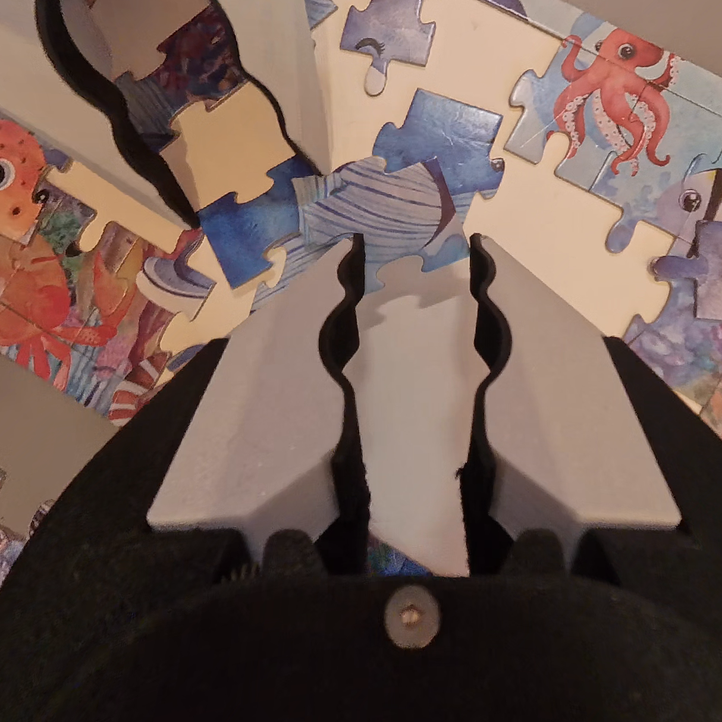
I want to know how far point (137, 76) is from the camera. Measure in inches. 7.2 in from the camera.
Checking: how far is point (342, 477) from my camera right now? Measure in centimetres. Point (342, 477) sits about 7.6 cm away.
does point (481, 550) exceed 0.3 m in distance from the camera no
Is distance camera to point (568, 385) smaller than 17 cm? yes
